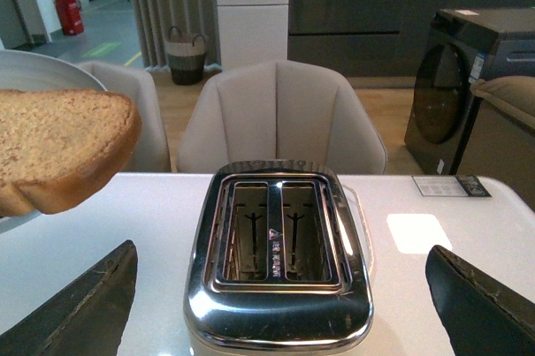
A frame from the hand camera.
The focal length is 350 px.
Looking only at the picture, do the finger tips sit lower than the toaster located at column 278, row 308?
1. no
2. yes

1

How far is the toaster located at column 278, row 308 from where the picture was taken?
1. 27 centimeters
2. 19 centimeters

1

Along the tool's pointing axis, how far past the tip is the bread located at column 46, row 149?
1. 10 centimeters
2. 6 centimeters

1

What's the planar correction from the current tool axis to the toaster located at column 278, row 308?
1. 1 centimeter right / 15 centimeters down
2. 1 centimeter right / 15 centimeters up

1

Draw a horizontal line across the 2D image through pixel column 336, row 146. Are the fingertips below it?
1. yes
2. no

1

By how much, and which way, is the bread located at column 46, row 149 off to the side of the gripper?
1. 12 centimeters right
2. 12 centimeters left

2

